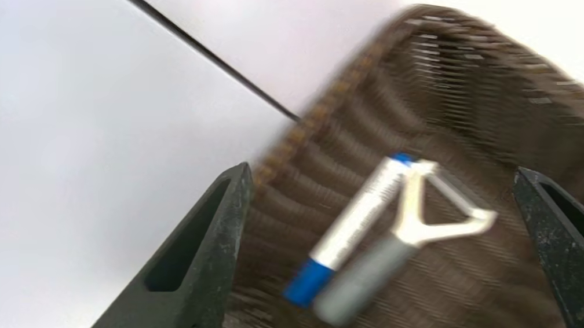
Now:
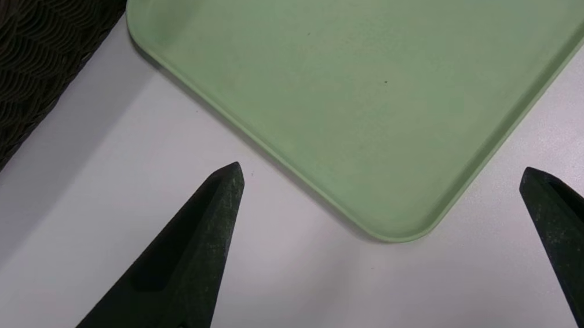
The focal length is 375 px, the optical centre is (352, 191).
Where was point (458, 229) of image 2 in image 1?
out of view
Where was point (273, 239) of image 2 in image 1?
out of view
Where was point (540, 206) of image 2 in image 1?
on the gripper
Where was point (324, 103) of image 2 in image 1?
out of view
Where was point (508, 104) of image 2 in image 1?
out of view
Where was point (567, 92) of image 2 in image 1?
out of view
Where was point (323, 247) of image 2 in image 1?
out of view
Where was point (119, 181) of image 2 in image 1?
out of view
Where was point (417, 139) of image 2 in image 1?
out of view
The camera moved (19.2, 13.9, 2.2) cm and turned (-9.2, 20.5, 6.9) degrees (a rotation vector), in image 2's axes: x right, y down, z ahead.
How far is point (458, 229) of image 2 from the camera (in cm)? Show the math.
In image 1: out of view, so can't triangulate
Estimated depth ≈ 25.3 cm
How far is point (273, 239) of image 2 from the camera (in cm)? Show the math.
In image 1: out of view, so can't triangulate
Estimated depth ≈ 26.2 cm
